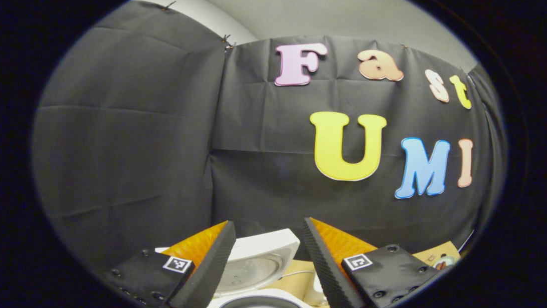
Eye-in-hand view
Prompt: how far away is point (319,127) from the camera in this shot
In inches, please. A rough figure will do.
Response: roughly 27in

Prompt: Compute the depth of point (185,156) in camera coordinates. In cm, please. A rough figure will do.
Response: roughly 65cm

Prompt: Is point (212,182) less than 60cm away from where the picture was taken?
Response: no

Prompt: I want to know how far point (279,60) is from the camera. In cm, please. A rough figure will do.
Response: roughly 77cm

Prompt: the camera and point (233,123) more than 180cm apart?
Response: no

